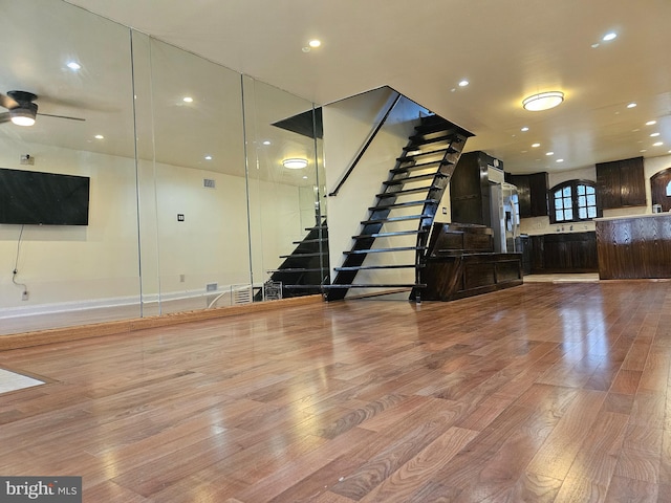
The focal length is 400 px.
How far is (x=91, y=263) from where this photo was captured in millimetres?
5070

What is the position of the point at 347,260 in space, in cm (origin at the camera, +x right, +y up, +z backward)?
(17, -13, -564)

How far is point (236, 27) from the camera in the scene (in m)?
3.63

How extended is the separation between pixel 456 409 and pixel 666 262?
7.16 m

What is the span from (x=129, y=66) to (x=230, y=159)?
6.75 ft

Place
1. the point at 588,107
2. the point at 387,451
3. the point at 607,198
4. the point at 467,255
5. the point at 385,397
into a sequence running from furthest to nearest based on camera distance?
the point at 607,198
the point at 588,107
the point at 467,255
the point at 385,397
the point at 387,451

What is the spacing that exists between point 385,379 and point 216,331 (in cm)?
195

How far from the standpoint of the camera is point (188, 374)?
191cm

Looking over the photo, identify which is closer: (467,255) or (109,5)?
(109,5)

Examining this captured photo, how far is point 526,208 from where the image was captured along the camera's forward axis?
35.8ft

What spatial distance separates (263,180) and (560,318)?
3.92 m

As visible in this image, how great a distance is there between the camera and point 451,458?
99 cm

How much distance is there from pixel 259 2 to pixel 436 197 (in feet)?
11.5

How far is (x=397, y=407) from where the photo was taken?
1358 mm

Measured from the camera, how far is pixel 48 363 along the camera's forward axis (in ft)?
7.57

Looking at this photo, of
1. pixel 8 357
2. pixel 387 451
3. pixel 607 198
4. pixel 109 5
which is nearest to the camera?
pixel 387 451

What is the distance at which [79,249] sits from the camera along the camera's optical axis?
201 inches

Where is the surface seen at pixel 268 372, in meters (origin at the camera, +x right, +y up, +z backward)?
(-0.32, -0.57, -1.89)

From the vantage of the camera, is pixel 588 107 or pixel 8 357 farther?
pixel 588 107

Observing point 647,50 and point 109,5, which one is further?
point 647,50

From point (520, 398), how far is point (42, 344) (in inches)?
126

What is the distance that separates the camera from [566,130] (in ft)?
23.6

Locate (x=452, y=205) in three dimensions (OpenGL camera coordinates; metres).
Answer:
(2.53, 0.99, -8.64)
